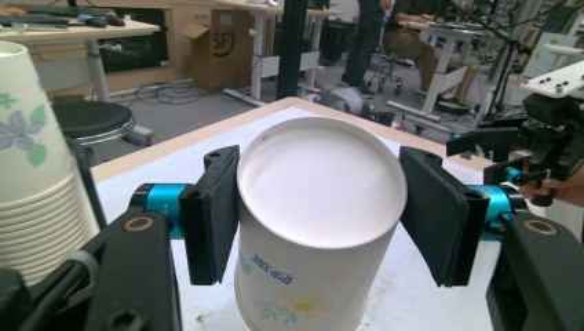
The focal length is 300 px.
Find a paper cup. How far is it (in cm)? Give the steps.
Pixel: (321, 179)
Edge pixels: (242, 223), (395, 225)
Size in the image = √((395 - 242)² + (225 - 223)²) = 153 px
True size ≈ 4.5 cm
Depth = focal length · true size / size in the image = 300 · 4.5 / 153 = 8.8 cm
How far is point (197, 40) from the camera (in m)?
2.44
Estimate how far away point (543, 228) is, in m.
0.07
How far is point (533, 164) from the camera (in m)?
0.31
